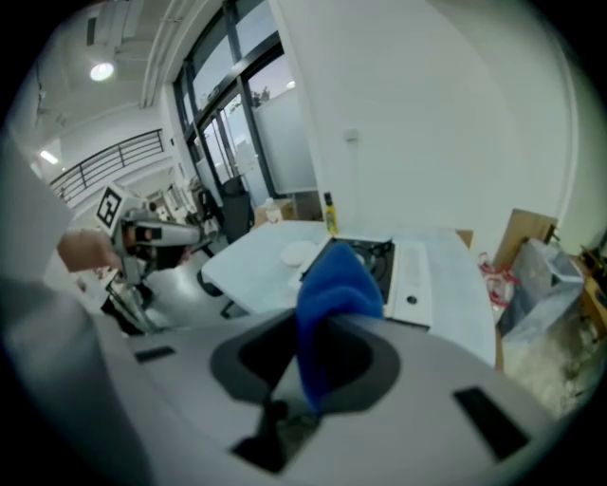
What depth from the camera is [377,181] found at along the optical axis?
1021 mm

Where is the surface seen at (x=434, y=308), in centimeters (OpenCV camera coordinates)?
(30.5, 17.1, 25.6)

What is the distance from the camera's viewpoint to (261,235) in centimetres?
86.2

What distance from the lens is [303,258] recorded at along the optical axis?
540 mm

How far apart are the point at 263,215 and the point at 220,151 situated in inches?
68.61

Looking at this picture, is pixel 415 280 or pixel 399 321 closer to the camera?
pixel 399 321

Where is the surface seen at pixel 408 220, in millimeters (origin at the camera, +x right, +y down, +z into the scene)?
(830, -145, 1044)

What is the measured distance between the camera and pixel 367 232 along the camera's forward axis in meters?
0.631

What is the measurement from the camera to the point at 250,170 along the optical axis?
2108mm

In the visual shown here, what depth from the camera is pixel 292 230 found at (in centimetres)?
83.2

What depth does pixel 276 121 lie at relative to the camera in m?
1.452

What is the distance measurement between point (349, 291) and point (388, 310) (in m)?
0.199

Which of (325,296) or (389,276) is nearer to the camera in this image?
(325,296)

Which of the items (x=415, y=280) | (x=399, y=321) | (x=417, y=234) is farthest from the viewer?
(x=417, y=234)

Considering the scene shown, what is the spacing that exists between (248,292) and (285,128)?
5.961 ft

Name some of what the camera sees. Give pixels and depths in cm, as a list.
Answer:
- stove [384,261]: 33.8 cm
- blue cloth [331,289]: 10.3 cm

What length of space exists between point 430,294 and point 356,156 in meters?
1.093

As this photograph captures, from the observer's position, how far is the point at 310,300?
99 millimetres
